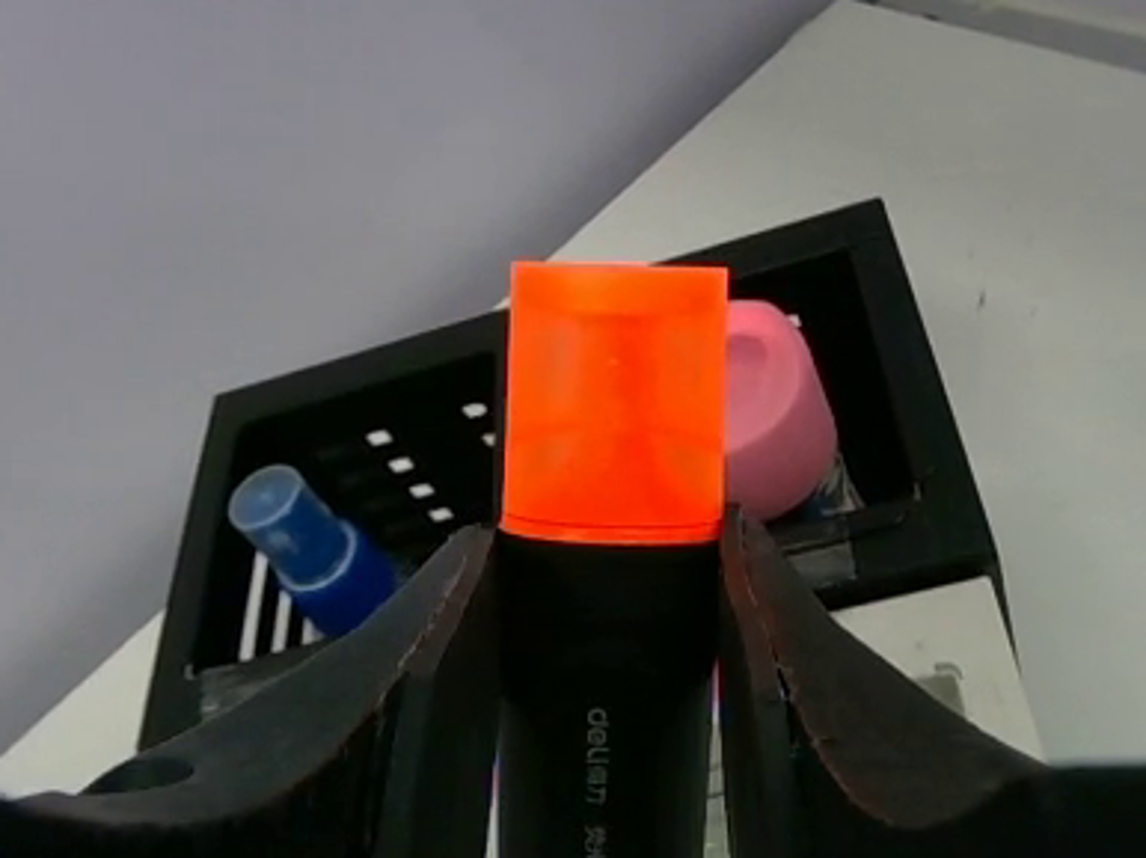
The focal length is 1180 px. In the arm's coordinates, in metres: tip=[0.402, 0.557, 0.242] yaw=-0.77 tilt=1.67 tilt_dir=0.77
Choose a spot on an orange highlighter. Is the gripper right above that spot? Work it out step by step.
Orange highlighter: at (619, 348)
Going straight down, the gripper lands at: (611, 552)
Gap right in the picture ≈ 0.010 m
Gap up in the picture ≈ 0.006 m
Picture right, in the arm's axes = (cos(yaw), sin(yaw)) = (cos(-0.77), sin(-0.77)) = (0.718, -0.696)
Picture up, in the arm's axes = (-sin(yaw), cos(yaw)) = (0.696, 0.718)
Move = gap right * picture right + gap up * picture up = 0.010 * (0.718, -0.696) + 0.006 * (0.696, 0.718) = (0.011, -0.003) m
New position = tip + move = (0.402, 0.557) + (0.011, -0.003) = (0.413, 0.554) m
Length of the move = sqrt(0.011^2 + (-0.003)^2) = 0.011 m
Lined up (within 0.02 m)? 0.011 < 0.02, so yes
